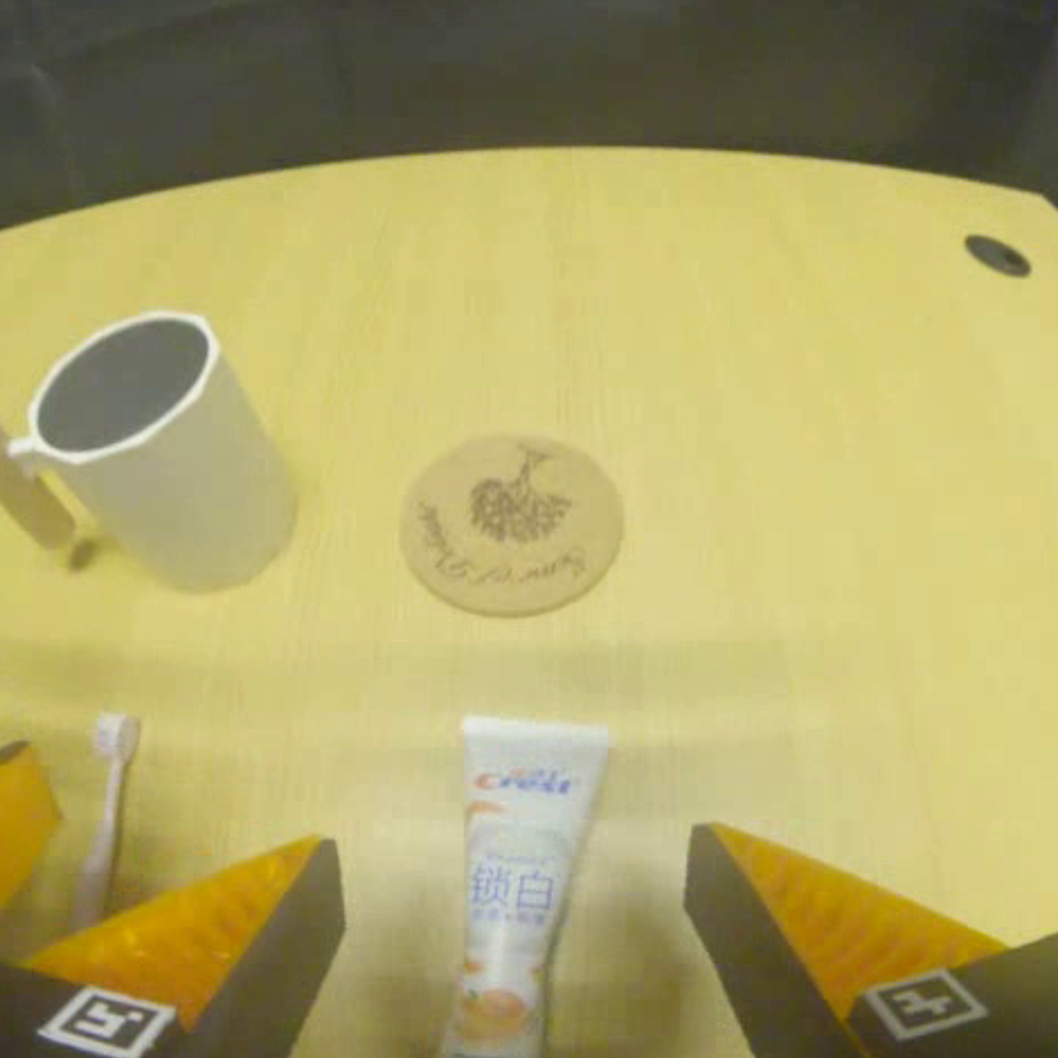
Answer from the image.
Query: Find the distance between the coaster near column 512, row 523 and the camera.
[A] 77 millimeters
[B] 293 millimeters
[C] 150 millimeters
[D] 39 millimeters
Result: B
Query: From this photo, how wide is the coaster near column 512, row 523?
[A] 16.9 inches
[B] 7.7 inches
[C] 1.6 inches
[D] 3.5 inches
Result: D
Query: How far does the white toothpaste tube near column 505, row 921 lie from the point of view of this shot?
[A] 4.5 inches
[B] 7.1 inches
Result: B
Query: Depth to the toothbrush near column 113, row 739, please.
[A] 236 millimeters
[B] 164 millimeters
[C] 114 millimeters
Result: A
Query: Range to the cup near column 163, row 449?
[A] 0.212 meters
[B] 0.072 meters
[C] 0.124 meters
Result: A
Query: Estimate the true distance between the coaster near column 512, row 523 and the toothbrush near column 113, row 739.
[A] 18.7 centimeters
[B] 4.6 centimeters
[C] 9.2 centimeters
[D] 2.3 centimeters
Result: A
